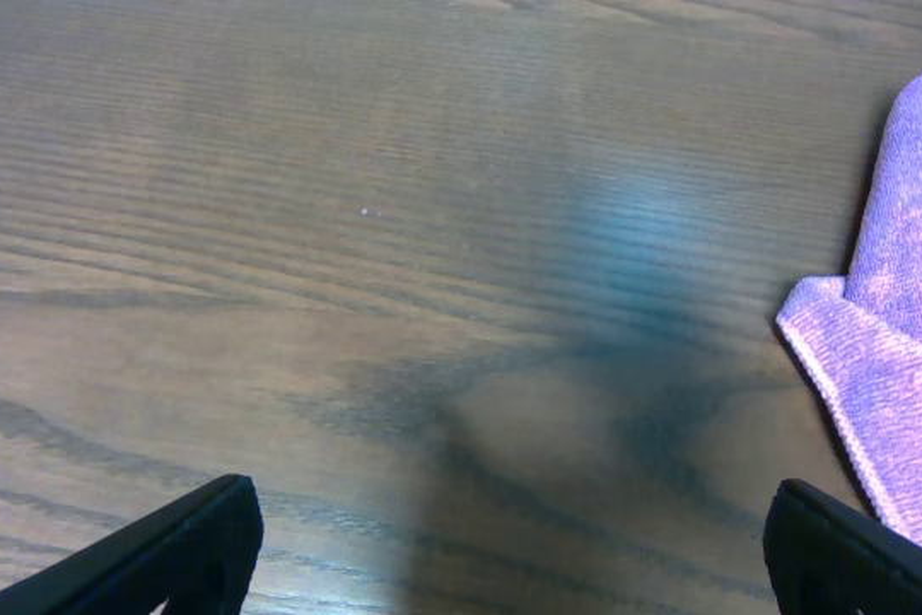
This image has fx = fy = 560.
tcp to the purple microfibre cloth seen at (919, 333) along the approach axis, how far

About 3.7 inches.

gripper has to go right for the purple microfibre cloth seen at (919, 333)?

Yes.

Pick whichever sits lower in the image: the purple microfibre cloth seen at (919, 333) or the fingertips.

The fingertips.

